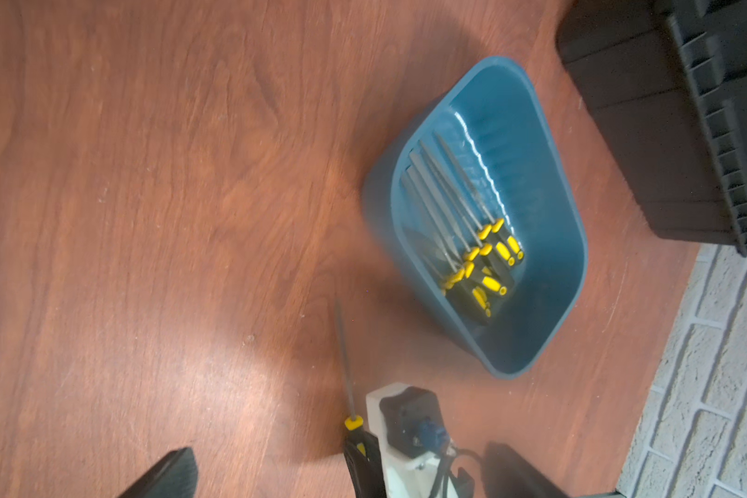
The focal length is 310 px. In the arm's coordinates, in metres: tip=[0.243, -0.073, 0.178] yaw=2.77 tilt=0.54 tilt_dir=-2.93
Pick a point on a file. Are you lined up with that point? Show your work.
File: pixel (344, 361)
Spot straight below the gripper: (246, 309)
Offset right in the picture ~ 0.085 m
Offset up in the picture ~ -0.059 m
Picture right, in the arm's axes = (cos(yaw), sin(yaw)) = (cos(2.77), sin(2.77)) = (-0.932, 0.363)
Picture up, in the arm's axes = (-sin(yaw), cos(yaw)) = (-0.363, -0.932)
Move = offset right * picture right + offset up * picture up = 0.085 * (-0.932, 0.363) + (-0.059) * (-0.363, -0.932) = (-0.058, 0.086) m
Goal = tip + move = (0.243, -0.073) + (-0.058, 0.086) = (0.185, 0.013) m
Distance to move = sqrt((-0.058)**2 + 0.086**2) = 0.104 m
Lined up (within 0.02 m)? 0.104 >= 0.02, so no
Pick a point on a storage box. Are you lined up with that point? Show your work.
Storage box: pixel (549, 283)
Spot straight below the gripper: (246, 309)
Offset right in the picture ~ 0.307 m
Offset up in the picture ~ -0.001 m
Picture right, in the arm's axes = (cos(yaw), sin(yaw)) = (cos(2.77), sin(2.77)) = (-0.932, 0.363)
Picture up, in the arm's axes = (-sin(yaw), cos(yaw)) = (-0.363, -0.932)
Move = offset right * picture right + offset up * picture up = 0.307 * (-0.932, 0.363) + (-0.001) * (-0.363, -0.932) = (-0.286, 0.112) m
Goal = tip + move = (0.243, -0.073) + (-0.286, 0.112) = (-0.043, 0.039) m
Distance to move = sqrt((-0.286)**2 + 0.112**2) = 0.307 m
Lined up (within 0.02 m)? 0.307 >= 0.02, so no
